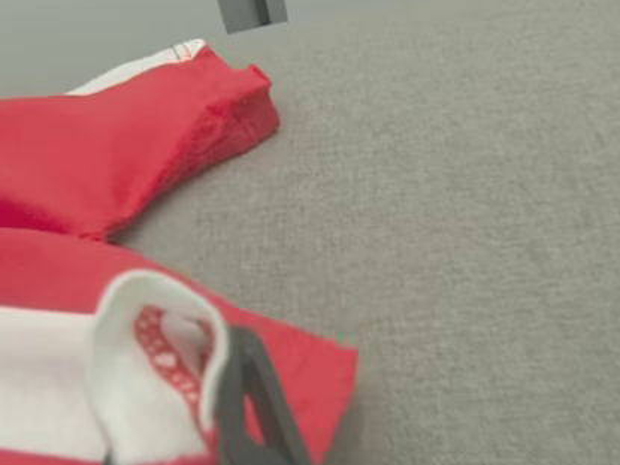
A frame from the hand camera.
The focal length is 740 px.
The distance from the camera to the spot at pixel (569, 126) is 27.6 centimetres.
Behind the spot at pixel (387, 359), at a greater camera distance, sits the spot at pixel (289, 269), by 3.6 centimetres.
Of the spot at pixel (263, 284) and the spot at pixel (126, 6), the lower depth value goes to the spot at pixel (263, 284).
